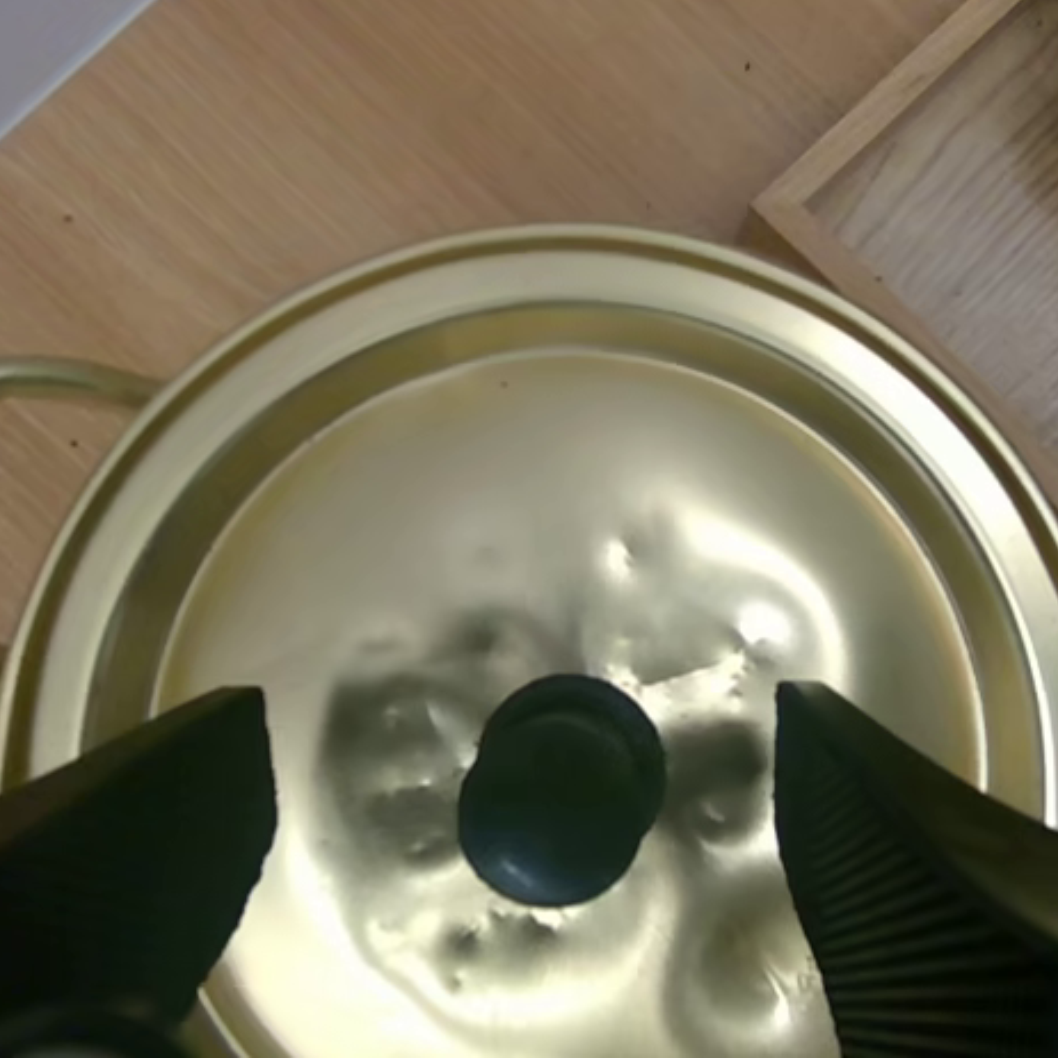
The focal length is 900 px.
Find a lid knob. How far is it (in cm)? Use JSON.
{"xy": [563, 789], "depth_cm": 10.8}
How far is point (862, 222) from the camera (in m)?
0.209
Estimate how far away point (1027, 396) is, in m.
0.207
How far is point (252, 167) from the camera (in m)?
0.220
